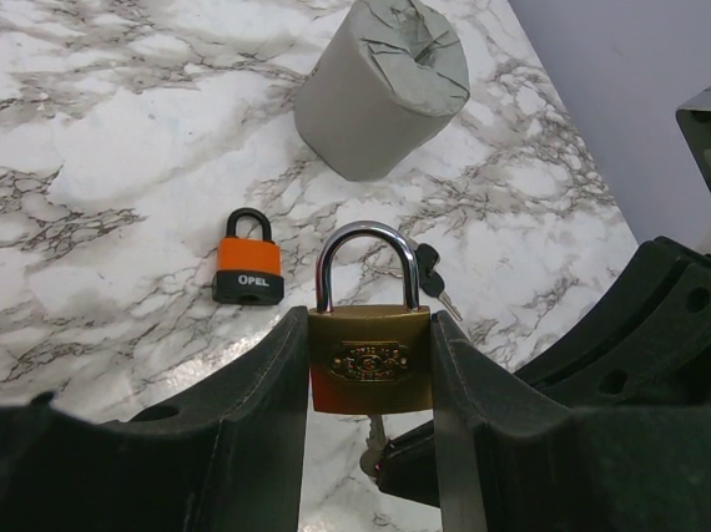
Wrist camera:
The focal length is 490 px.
<question>Could you check which is nearer to the camera, the orange padlock located at [247, 279] or the key located at [378, 439]?</question>
<answer>The key sits closer.</answer>
<question>Grasp planning: width of the grey roll located at [386, 86] in m?</question>
<answer>Best guess: 0.104 m.</answer>
<question>will need to grip the orange padlock located at [247, 279], how wide is it
[m]</question>
<answer>That'd be about 0.042 m.</answer>
<question>depth from camera for the brass padlock located at [369, 349]
[m]</question>
<answer>0.142 m, roughly.</answer>
<question>Looking at this picture, how long is the brass padlock located at [369, 349] in m?</question>
<answer>About 0.058 m, I think.</answer>
<question>What's the brass padlock located at [369, 349]'s width in m?</question>
<answer>That'd be about 0.034 m.</answer>
